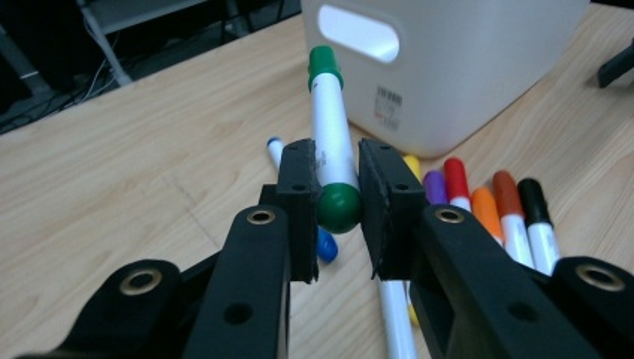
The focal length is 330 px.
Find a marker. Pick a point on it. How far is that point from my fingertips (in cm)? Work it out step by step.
Where the fingertips would meet: at (331, 165), depth ≈ 10.8 cm
Marker: at (545, 250), depth ≈ 20.3 cm
Forward = object depth - fingertip depth = 20.3 - 10.8 = 9.5 cm
Right of the fingertips ≈ 13.9 cm
Down from the fingertips ≈ 5.0 cm
Distance = √(forward² + right² + down²) = √(9.5² + 13.9² + 5.0²) = 17.6 cm
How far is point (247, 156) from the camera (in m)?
0.306
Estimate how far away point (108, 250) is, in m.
0.243
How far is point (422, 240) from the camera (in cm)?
7.7
